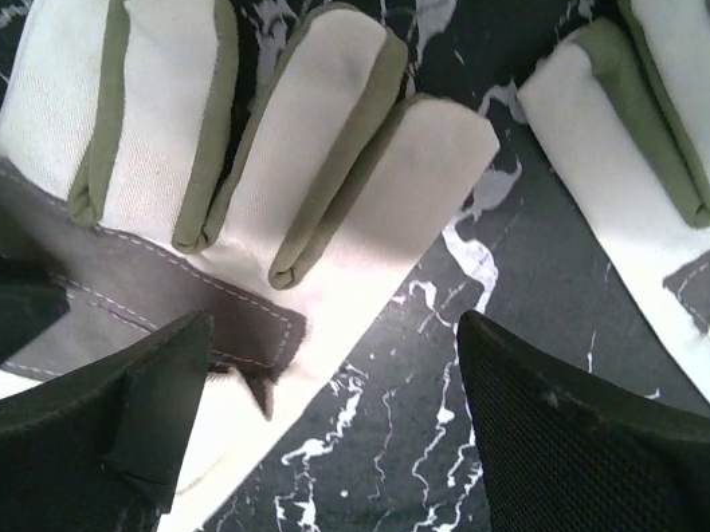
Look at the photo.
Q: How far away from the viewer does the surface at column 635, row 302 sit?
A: About 20.1 cm.
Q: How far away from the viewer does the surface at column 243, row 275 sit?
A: About 17.6 cm.
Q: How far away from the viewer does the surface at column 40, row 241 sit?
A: About 17.4 cm.
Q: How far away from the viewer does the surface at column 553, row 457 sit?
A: About 8.7 cm.
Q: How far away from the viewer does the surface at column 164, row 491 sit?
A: About 11.3 cm.
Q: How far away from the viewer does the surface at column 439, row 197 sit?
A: About 15.8 cm.
